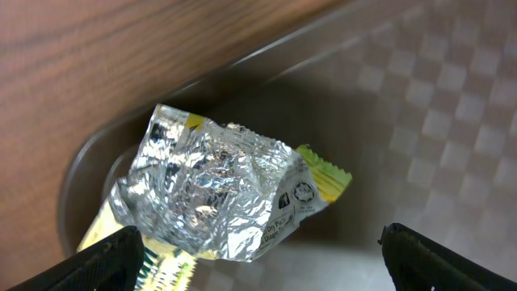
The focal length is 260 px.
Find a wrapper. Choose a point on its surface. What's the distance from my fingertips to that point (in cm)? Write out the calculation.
Where the fingertips would meet: at (257, 238), depth ≈ 9.5 cm
Wrapper: at (220, 190), depth ≈ 10.5 cm
Forward = object depth - fingertip depth = 10.5 - 9.5 = 1.0 cm
Right of the fingertips ≈ -1.5 cm
Down from the fingertips ≈ -1.6 cm
Total distance = sqrt(forward^2 + right^2 + down^2) = sqrt(1.0^2 + (-1.5)^2 + (-1.6)^2) = 2.4 cm
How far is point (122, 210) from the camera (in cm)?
11.6
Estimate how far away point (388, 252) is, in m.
0.088
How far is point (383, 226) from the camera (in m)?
0.131
